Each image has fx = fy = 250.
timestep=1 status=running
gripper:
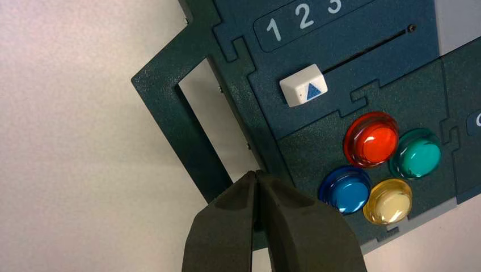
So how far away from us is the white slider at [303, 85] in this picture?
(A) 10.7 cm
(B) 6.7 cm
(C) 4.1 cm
(A) 10.7 cm
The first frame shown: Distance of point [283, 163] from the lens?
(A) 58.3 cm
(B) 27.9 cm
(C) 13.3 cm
(C) 13.3 cm
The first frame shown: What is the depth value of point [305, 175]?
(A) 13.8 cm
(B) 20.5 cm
(A) 13.8 cm
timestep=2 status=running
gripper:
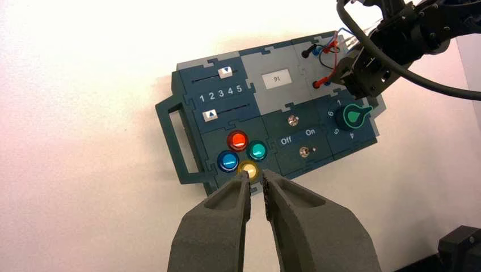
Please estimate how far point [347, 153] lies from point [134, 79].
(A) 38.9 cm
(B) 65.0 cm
(A) 38.9 cm
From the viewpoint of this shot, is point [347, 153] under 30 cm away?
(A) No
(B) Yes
(A) No
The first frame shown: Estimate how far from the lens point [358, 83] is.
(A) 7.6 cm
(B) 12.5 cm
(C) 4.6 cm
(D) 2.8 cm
(B) 12.5 cm
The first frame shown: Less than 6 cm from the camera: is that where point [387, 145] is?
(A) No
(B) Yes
(A) No
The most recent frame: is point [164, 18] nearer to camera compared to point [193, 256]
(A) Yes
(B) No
(B) No
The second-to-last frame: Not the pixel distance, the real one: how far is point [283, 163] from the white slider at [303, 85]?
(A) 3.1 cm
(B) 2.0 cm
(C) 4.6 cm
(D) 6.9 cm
(C) 4.6 cm
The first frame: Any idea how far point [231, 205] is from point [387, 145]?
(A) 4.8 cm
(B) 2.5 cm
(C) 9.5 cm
(C) 9.5 cm
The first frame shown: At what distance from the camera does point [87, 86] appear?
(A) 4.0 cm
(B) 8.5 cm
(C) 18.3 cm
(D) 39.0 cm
(C) 18.3 cm
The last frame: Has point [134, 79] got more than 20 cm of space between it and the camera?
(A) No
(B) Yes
(B) Yes
